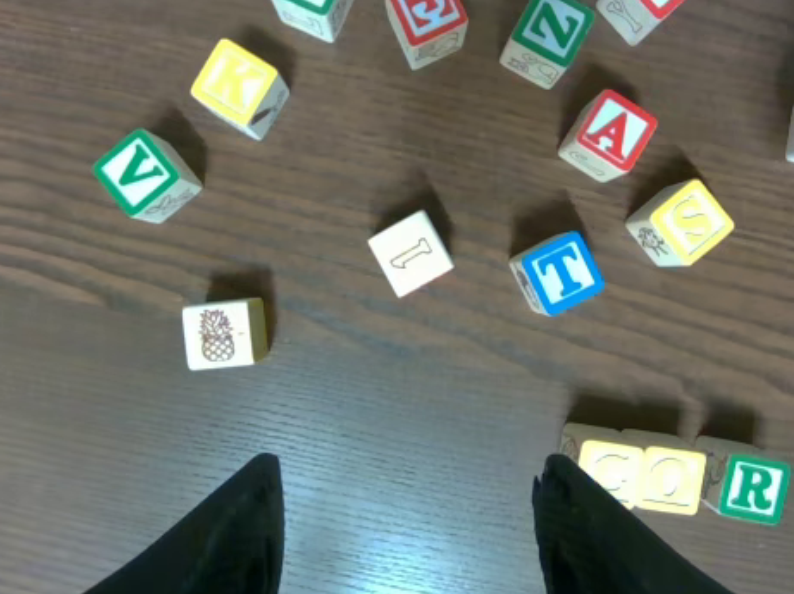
> For the next grasp on the red-lettered cube near (610, 135), shift left or shift right?
Should be right.
> To center the yellow-faced cube near (238, 88) on the gripper's axis, what sideways and vertical motion is required, in centimeters?
The offset is 7.5 centimeters left and 4.3 centimeters up.
> Would the gripper have to move left or right to meet the blue-lettered cube near (557, 271)?
Right, I think.
> In the picture from the camera on the wrist, what's the up/down difference between the red-lettered cube near (610, 135) and the gripper's direction line, in centimeters?
Nudge it 2.4 centimeters up.
